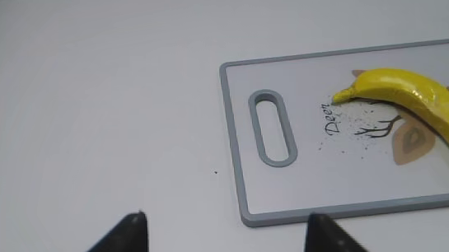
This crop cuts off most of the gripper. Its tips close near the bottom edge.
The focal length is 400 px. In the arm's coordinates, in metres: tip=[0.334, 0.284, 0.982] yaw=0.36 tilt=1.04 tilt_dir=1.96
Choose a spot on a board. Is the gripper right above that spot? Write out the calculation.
Board: at (240, 156)
Where the gripper would land: below the picture
Error right in the picture ≈ 0.009 m
Error up in the picture ≈ 0.201 m
Picture right, in the arm's axes = (cos(yaw), sin(yaw)) = (cos(0.36), sin(0.36)) = (0.936, 0.352)
Picture up, in the arm's axes = (-sin(yaw), cos(yaw)) = (-0.352, 0.936)
Move = error right · picture right + error up · picture up = 0.009 · (0.936, 0.352) + 0.201 · (-0.352, 0.936) = (-0.062, 0.191) m
Target = tip + move = (0.334, 0.284) + (-0.062, 0.191) = (0.272, 0.475) m
Length of the move = √((-0.062)² + 0.191²) = 0.201 m
Lined up (within 0.02 m)? 0.201 ≥ 0.02, so no
